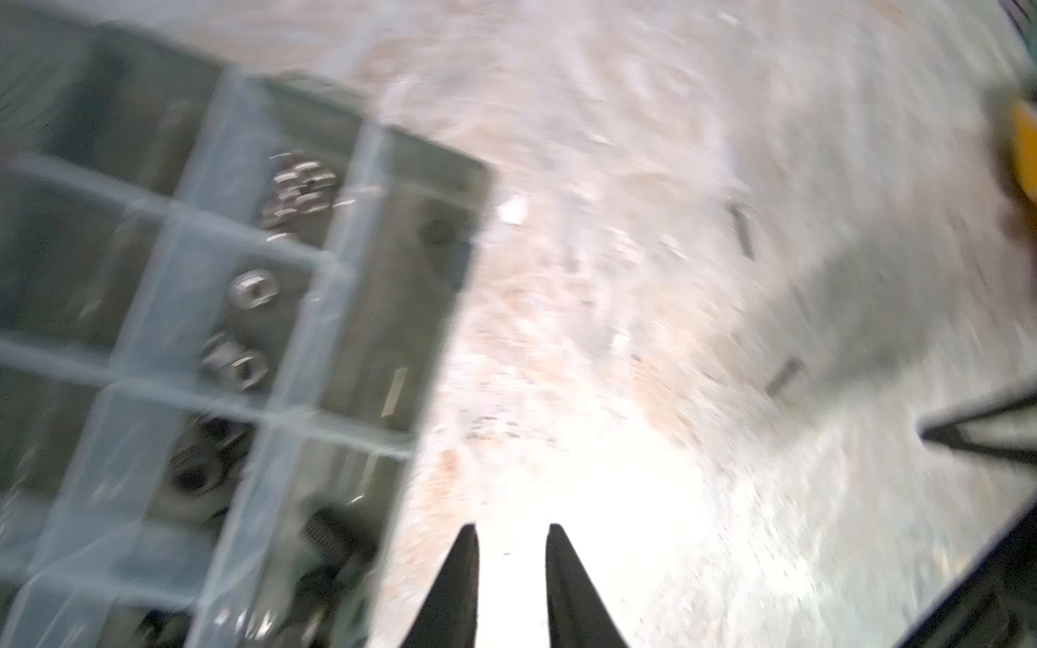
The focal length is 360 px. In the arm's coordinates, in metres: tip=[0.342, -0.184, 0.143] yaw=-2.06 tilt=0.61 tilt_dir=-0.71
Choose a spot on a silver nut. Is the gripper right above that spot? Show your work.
Silver nut: pixel (254, 291)
Spot straight below the gripper: (480, 441)
Offset right in the image ≈ -0.131 m
Offset up in the image ≈ 0.084 m
Image right, in the arm's axes = (cos(yaw), sin(yaw)) = (cos(-2.06), sin(-2.06)) = (-0.470, -0.883)
Image up, in the arm's axes = (-sin(yaw), cos(yaw)) = (0.883, -0.470)
Move = offset right * image right + offset up * image up = -0.131 * (-0.470, -0.883) + 0.084 * (0.883, -0.470) = (0.136, 0.076) m
Target = tip + move = (0.342, -0.184) + (0.136, 0.076) = (0.478, -0.108) m
Length of the move = sqrt(0.136^2 + 0.076^2) = 0.156 m
Lined up (within 0.02 m)? 0.156 >= 0.02, so no
